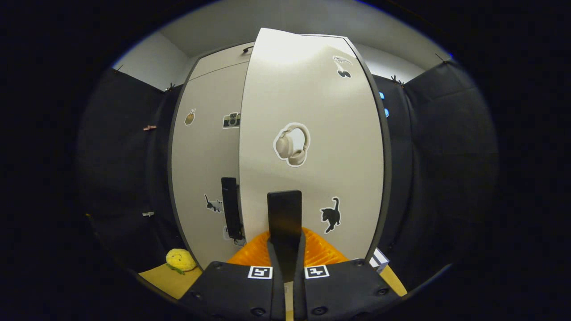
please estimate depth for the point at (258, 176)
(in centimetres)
~14 cm.

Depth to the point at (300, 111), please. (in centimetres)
~14 cm.

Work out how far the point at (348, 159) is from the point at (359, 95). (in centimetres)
~9 cm.

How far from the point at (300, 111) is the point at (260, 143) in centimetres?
~6 cm.

